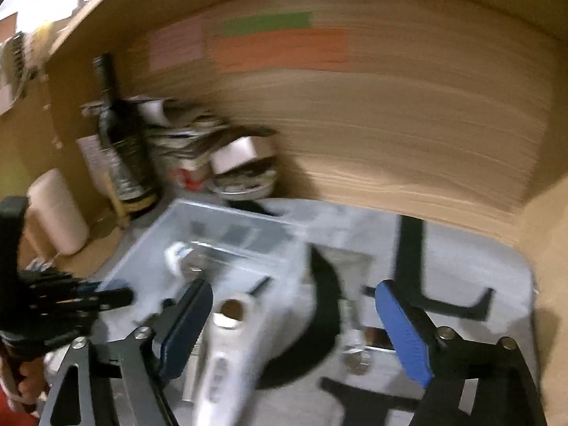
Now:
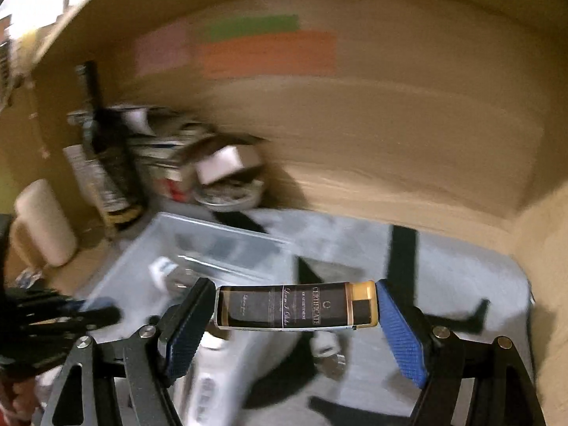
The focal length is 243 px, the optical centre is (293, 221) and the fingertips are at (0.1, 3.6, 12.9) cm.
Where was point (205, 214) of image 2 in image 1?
[219, 203]
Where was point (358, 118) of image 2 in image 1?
[369, 111]
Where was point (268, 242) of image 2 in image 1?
[281, 229]
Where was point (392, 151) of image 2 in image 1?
[401, 144]
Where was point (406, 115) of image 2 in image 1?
[415, 109]
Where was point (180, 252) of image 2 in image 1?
[194, 238]
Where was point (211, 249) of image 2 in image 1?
[225, 236]
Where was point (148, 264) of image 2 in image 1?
[163, 248]
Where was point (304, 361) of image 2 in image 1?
[316, 342]
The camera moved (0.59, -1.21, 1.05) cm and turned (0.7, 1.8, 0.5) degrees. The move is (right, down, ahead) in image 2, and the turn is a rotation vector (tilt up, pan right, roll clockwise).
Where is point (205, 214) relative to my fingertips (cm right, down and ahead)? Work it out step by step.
Same point in image 1: (219, 203)
Lens distortion: small
Without the rotation = (219, 203) rotated by (-0.7, -1.8, -0.5) degrees = (210, 207)
Shift in y = 207 - 214 = -7 px, too small to triangulate
Depth ≈ 33.2 cm
Right of the camera ≈ -12.5 cm
Down from the camera ≈ -0.9 cm
Offset = (right, down, depth) - fingertips = (-12.5, -0.9, 33.2) - (0.1, 3.6, 12.9) = (-12.6, -4.5, 20.3) cm
Between the fingers? no
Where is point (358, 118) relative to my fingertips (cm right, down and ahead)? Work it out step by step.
Same point in image 1: (369, 111)
Lens distortion: too large to triangulate
Depth ≈ 29.5 cm
Right of the camera ≈ 8.7 cm
Down from the camera ≈ -13.7 cm
Offset = (right, down, depth) - fingertips = (8.7, -13.7, 29.5) - (0.1, 3.6, 12.9) = (8.6, -17.3, 16.6) cm
Between the fingers? no
